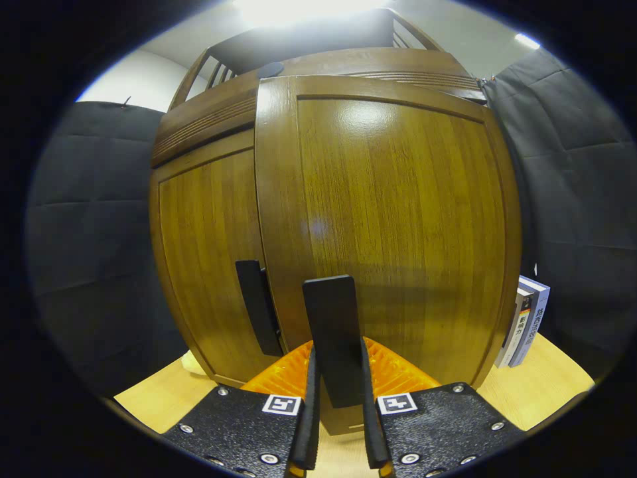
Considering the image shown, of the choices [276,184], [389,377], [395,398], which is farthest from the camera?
[276,184]

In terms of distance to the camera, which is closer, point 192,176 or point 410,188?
point 410,188

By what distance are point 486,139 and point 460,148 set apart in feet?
0.17

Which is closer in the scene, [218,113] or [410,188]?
[410,188]

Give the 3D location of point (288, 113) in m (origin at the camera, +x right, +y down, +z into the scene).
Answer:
(-0.027, -0.113, 0.143)

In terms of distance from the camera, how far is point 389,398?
5.7 cm

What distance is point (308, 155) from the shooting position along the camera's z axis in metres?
0.15

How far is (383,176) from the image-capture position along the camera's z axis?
6.08 inches

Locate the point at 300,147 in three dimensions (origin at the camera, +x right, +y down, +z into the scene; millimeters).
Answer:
(-15, -79, 149)

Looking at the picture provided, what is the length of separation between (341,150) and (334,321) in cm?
13.8

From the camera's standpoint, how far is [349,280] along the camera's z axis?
0.12 metres

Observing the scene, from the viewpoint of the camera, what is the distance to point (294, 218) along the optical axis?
153 millimetres

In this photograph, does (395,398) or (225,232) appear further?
(225,232)

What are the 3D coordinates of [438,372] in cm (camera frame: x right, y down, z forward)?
(14.6, 19.3, 18.8)

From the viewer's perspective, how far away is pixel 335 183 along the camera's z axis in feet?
0.50

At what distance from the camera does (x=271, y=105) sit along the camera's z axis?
0.14 m

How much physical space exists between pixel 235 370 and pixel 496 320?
42.9 centimetres

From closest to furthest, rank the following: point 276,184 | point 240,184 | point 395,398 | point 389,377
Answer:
point 395,398 < point 389,377 < point 276,184 < point 240,184

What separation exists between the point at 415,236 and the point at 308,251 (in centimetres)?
8.8

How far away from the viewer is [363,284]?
162 mm

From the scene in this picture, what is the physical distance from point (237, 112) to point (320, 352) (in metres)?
0.34

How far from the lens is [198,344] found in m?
0.31

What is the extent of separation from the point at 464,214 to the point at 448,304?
0.332 feet
